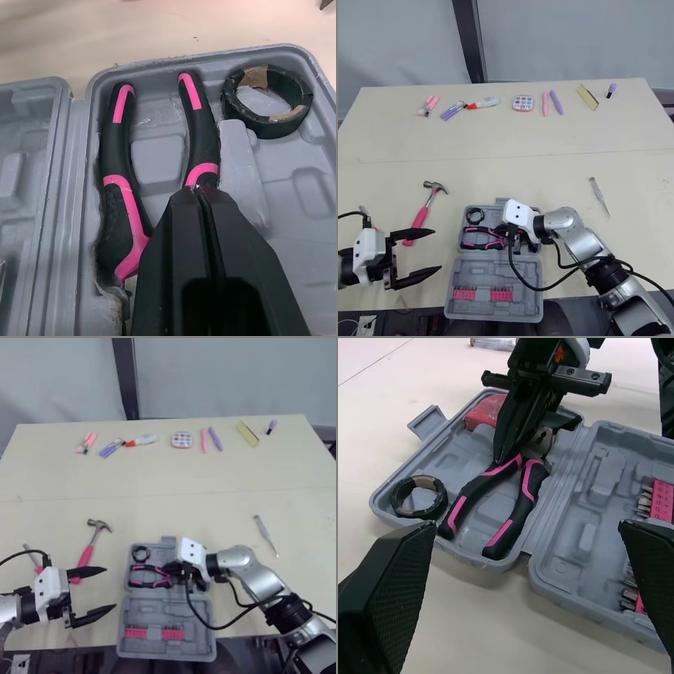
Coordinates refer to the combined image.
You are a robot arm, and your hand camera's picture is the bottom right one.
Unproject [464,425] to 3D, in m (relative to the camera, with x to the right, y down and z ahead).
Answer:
(-0.041, -0.081, 0.276)

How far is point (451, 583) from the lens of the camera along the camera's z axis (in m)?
0.179

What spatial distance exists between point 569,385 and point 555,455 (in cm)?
6.0

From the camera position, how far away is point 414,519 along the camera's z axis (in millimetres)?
194

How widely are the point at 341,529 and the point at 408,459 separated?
74 mm

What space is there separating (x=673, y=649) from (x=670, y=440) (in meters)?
0.235

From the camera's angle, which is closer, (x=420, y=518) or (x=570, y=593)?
(x=570, y=593)

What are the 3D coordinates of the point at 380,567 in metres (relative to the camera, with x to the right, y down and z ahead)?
(-0.030, 0.014, 0.064)

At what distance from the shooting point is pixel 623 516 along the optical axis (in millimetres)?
209

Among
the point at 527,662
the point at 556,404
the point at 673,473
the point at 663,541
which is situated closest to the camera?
the point at 663,541

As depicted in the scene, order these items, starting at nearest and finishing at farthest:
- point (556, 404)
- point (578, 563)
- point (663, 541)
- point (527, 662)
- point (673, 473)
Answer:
point (663, 541), point (527, 662), point (578, 563), point (673, 473), point (556, 404)

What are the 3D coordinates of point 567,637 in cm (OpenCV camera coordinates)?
(3.6, 7.7, 15.9)

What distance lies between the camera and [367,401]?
1.033ft

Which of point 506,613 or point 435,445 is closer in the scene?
point 506,613

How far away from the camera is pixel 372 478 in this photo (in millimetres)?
238

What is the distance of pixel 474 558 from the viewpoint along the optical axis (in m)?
0.170

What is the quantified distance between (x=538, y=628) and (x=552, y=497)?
9.6 cm

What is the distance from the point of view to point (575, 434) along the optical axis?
264mm

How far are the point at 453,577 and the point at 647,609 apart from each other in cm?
12.8

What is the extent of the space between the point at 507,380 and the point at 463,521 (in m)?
0.135

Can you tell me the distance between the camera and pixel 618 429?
26.4 cm

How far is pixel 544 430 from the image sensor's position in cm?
26.4

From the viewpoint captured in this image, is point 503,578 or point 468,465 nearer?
point 503,578
